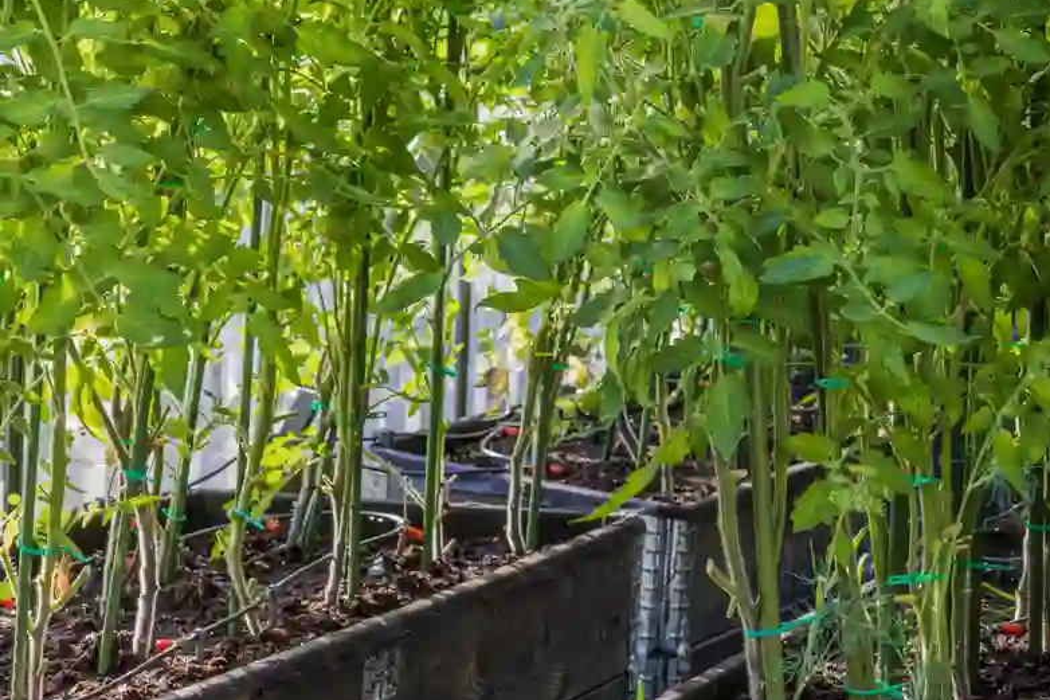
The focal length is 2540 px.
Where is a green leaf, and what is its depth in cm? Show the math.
Position in the image: (645, 473)
Endpoints: (580, 521), (689, 434)
Size in the image = √((689 − 580)² + (521 − 434)²) = 139 px
Actual size ≈ 13.3 cm
Distance from the camera = focal length × actual size / size in the image = 2540 × 13.3 / 139 = 243.0 cm
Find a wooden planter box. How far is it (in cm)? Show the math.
Position in the image: (686, 582)
Endpoints: (641, 590), (826, 547)
Size in the image = √((826 − 641)² + (590 − 547)²) = 190 px
Actual size ≈ 27.2 cm
Distance from the camera = focal length × actual size / size in the image = 2540 × 27.2 / 190 = 363.6 cm
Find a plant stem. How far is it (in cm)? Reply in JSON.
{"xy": [26, 555], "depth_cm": 278.6}
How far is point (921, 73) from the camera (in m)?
2.452
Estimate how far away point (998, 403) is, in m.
2.549
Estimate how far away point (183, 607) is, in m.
3.258
